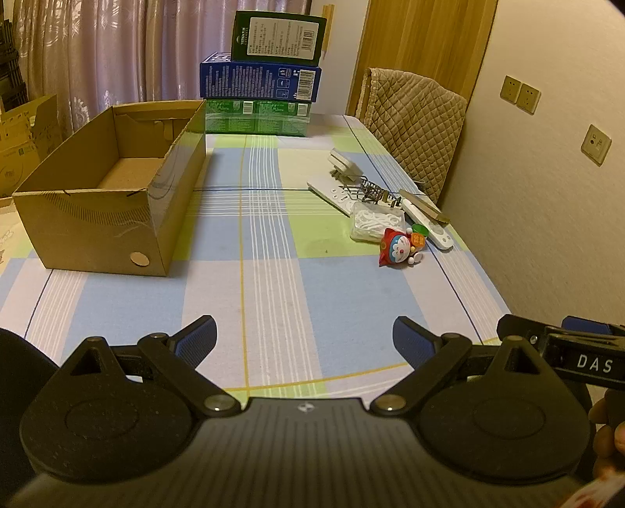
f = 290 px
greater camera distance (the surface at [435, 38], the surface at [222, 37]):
surface at [222, 37]
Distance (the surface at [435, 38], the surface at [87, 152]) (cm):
104.3
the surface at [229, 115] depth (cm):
63.8
